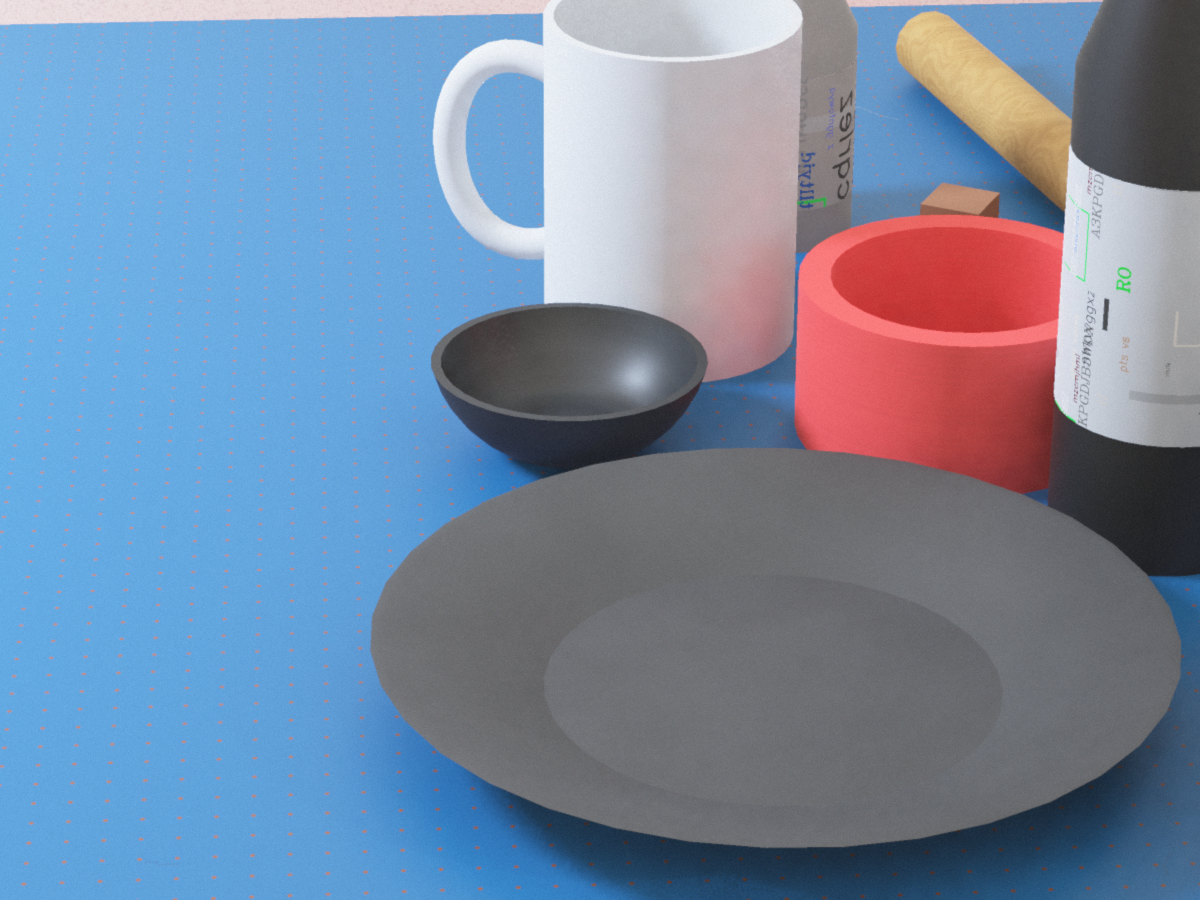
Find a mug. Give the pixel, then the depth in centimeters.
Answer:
(656,164), 112.1 centimeters

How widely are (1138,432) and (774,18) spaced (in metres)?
0.206

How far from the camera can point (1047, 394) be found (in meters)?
1.077

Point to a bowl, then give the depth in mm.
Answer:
[569,380], 1138 mm

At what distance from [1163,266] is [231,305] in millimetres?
333

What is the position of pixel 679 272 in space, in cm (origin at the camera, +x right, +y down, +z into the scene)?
(2.4, -5.3, 113.7)

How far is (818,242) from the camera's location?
4.078 ft

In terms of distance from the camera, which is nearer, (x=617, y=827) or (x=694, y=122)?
(x=617, y=827)

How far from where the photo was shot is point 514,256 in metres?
1.186

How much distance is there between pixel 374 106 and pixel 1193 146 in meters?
0.441

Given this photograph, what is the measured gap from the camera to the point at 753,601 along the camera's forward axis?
1.023 metres

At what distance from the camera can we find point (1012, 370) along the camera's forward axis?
1.070 metres

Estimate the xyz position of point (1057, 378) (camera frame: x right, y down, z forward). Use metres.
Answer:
(0.127, -0.020, 1.048)

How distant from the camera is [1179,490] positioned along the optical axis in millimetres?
1033

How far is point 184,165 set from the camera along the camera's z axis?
4.290 feet

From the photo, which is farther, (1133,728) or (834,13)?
(834,13)

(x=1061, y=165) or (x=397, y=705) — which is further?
(x=1061, y=165)

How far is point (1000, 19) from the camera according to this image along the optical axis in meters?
1.440

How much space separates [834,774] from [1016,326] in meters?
0.246
